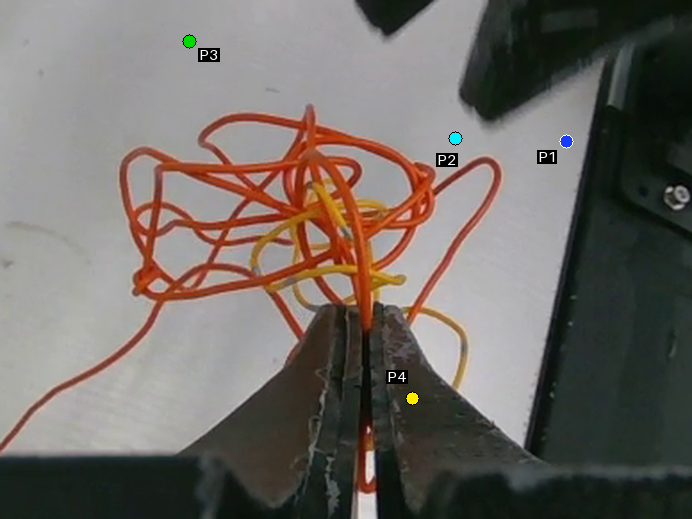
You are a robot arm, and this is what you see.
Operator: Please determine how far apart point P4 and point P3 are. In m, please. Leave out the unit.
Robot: 0.304
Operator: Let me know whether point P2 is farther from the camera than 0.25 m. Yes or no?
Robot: yes
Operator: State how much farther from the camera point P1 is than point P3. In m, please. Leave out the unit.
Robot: 0.062
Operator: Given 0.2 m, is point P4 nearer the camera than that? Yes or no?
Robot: yes
